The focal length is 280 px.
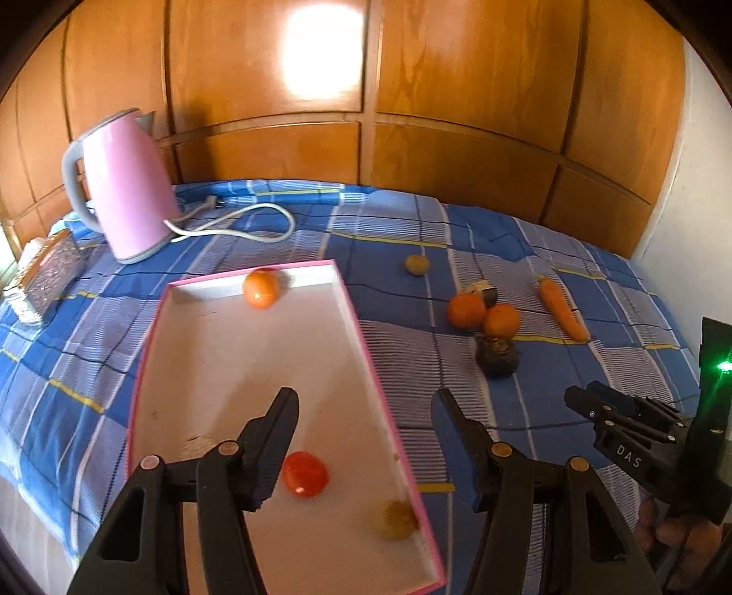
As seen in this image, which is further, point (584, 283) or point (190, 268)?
point (584, 283)

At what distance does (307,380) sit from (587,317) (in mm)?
387

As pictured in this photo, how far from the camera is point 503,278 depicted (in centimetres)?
35.1

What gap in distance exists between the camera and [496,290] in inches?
11.44

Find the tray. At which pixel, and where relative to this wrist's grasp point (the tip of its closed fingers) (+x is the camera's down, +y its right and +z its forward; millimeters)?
(305, 354), offset (-3, -51, 111)

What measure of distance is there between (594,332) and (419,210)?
333 mm

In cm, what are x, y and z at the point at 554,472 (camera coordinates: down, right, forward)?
(4.7, 5.9, 6.2)

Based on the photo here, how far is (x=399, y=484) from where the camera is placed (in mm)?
162

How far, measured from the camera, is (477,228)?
42.4 cm

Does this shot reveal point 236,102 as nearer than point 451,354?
No

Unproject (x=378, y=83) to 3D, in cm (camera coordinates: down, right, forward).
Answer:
(-38.8, 2.5, 34.3)

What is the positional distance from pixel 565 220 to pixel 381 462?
2.060ft

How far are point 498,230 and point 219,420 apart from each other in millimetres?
471

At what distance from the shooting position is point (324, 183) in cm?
47.3

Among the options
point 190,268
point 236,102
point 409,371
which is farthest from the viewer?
point 236,102

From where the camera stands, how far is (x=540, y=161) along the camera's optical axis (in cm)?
40.8

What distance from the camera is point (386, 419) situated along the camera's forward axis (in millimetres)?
179

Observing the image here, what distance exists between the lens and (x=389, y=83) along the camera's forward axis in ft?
1.12
